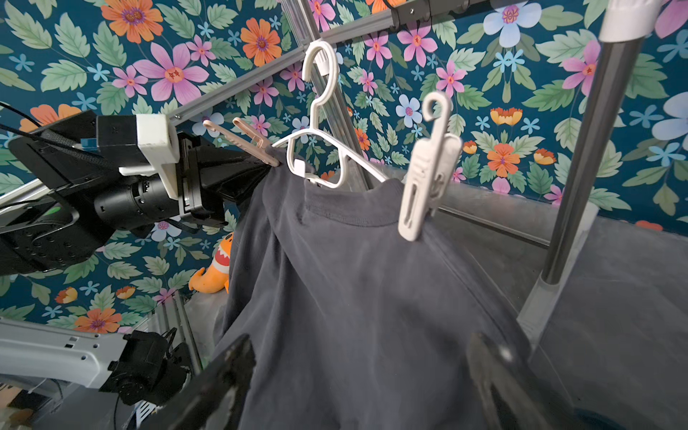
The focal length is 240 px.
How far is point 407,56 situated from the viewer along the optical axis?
56.6cm

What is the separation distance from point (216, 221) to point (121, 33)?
1.902 feet

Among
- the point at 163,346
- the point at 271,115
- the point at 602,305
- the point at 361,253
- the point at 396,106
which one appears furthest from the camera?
the point at 271,115

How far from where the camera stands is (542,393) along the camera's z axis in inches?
2.54

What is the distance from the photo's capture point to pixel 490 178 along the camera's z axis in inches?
23.47

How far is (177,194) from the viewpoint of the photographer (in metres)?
0.25

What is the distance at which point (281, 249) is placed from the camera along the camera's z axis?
26.4 centimetres

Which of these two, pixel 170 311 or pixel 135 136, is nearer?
pixel 135 136

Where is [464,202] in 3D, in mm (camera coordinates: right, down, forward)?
(282, -16, 622)

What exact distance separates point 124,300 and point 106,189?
2.008 feet

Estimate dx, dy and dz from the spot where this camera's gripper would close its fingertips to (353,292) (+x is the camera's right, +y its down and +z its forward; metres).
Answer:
(-0.001, 0.009, 0.091)

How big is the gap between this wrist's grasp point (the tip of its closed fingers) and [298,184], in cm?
17.6

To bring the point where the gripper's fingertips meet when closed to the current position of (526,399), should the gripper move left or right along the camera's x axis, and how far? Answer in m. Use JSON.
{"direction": "right", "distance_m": 0.045}

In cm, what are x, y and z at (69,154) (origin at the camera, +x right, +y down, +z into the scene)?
(-27.9, -5.0, 23.5)

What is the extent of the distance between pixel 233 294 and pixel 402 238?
10.04 inches

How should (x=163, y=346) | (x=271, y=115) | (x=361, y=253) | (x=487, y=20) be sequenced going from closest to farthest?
(x=361, y=253)
(x=487, y=20)
(x=163, y=346)
(x=271, y=115)

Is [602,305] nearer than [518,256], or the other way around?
[602,305]

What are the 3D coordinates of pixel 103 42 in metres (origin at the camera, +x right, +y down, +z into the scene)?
(-0.551, -0.340, 0.527)

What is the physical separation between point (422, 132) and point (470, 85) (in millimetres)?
173

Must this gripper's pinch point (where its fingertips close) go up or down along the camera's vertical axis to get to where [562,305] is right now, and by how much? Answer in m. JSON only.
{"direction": "down", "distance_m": 0.093}

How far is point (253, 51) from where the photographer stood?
2.326ft

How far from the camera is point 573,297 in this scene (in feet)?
1.28

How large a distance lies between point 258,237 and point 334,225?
14.5cm

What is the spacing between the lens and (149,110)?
603mm

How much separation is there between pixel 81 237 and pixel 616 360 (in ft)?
2.20

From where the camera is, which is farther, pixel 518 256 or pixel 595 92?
pixel 518 256

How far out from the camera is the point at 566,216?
26.1cm
